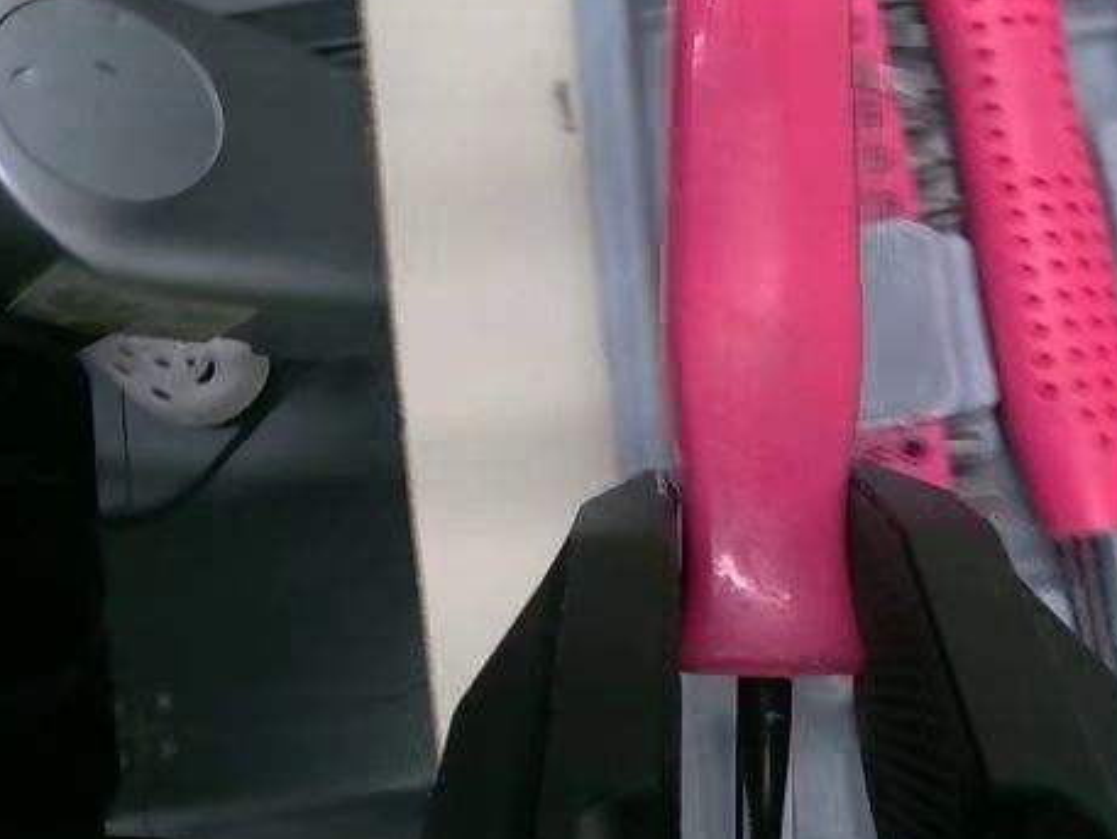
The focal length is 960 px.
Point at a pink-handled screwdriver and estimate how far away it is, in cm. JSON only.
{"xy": [763, 253], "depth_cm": 9.2}
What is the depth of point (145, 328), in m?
0.265
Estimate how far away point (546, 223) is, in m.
0.170
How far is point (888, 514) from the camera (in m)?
0.084
